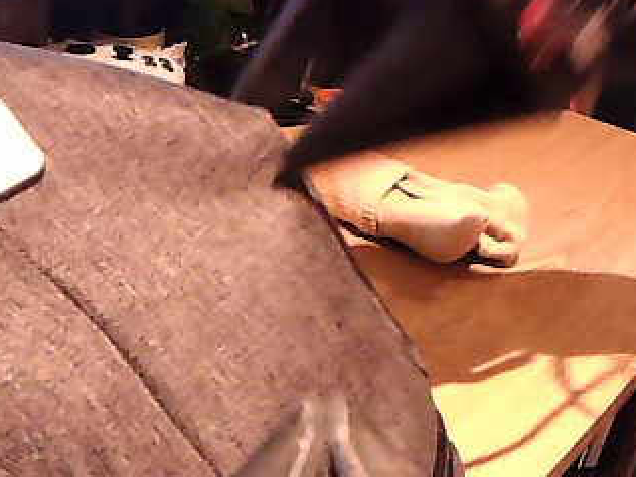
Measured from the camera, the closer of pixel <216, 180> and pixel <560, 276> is pixel <216, 180>.
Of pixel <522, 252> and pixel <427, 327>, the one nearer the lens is pixel <427, 327>.
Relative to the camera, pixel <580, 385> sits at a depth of 52.8 cm.
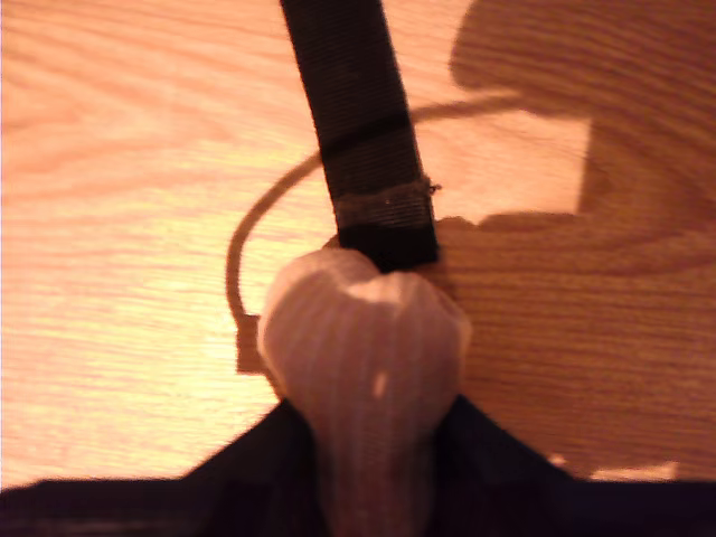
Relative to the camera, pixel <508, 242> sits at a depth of 14.4 cm.
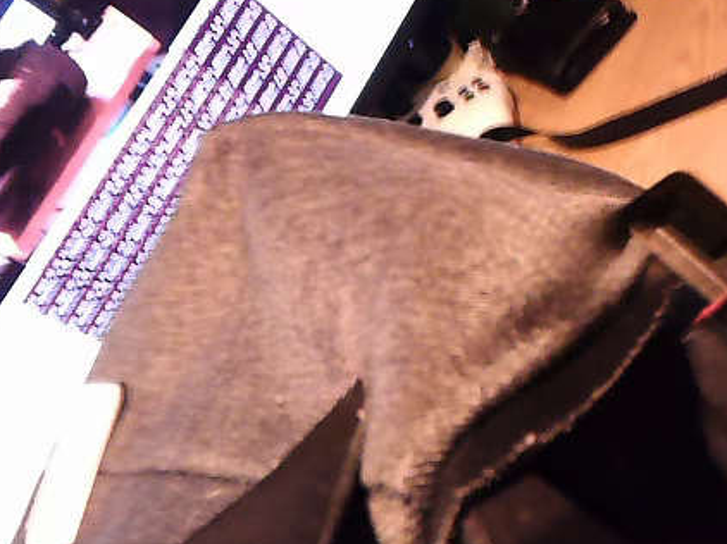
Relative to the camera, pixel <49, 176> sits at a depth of 51.7 cm.
